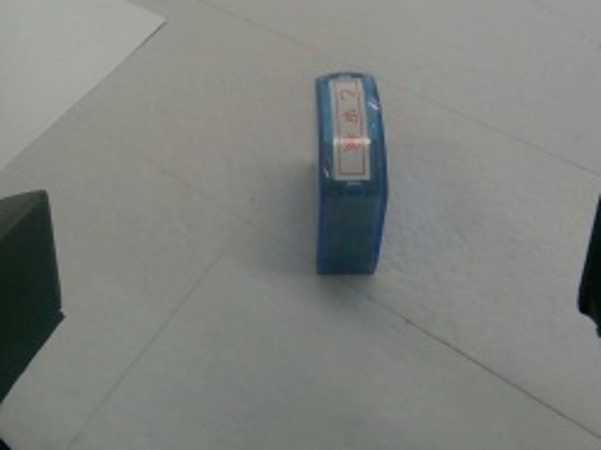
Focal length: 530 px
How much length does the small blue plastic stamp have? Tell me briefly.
I make the small blue plastic stamp about 6.9 cm.
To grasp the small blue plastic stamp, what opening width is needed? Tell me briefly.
The small blue plastic stamp: about 1.8 cm.
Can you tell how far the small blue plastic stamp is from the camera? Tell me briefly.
15.1 cm, roughly.
